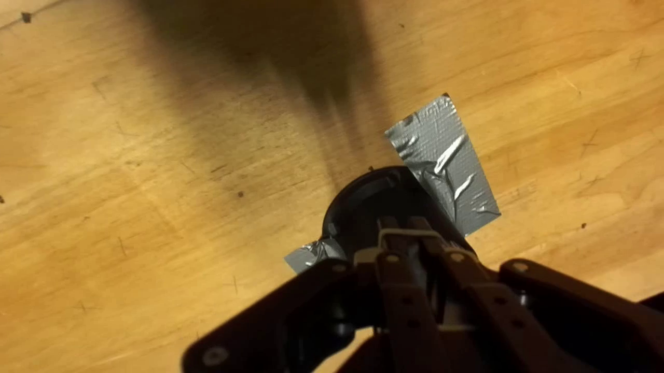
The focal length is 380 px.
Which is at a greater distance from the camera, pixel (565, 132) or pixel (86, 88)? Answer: Pixel (565, 132)
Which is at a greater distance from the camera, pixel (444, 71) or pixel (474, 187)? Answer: Pixel (474, 187)
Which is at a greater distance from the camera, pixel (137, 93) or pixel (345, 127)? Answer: Pixel (345, 127)
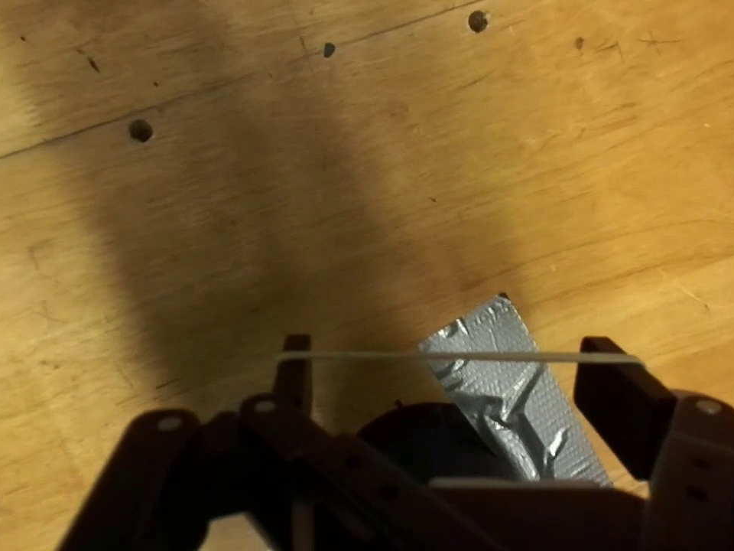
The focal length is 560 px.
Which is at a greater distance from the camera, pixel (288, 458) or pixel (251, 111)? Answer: Pixel (251, 111)
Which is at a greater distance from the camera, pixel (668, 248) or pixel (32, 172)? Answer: Pixel (668, 248)
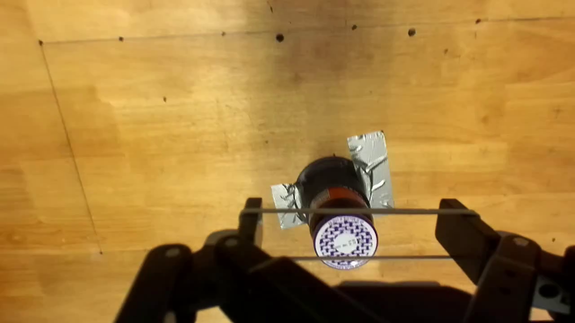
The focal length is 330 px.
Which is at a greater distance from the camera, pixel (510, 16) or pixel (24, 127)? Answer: Pixel (24, 127)
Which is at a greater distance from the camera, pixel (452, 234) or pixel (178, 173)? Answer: Pixel (178, 173)
